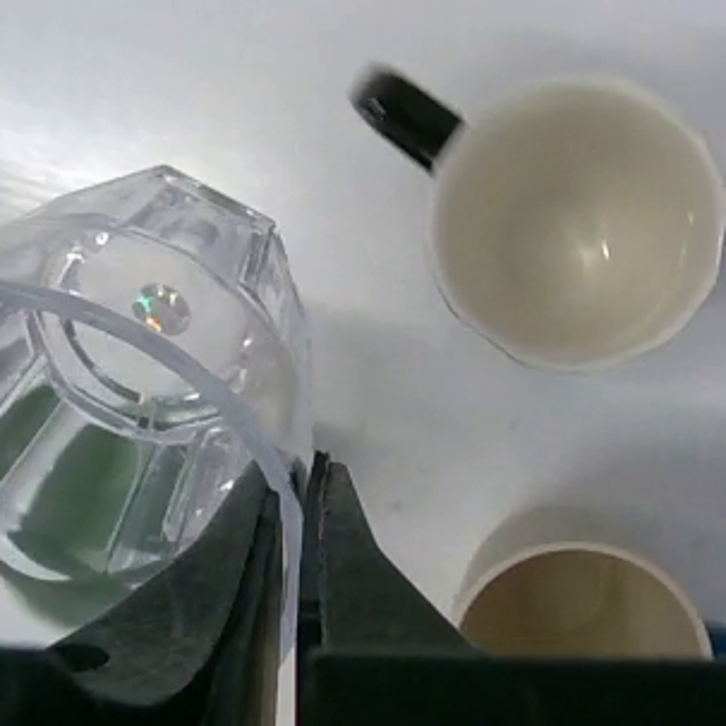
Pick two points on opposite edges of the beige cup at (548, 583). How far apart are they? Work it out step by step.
Real size ≈ 6.4 cm
Edges: (466, 581), (679, 588)
Size in the image = √((679 - 466)² + (588 - 581)²) = 213 px
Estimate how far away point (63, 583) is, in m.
0.180
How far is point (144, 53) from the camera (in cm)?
40.0
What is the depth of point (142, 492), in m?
0.189
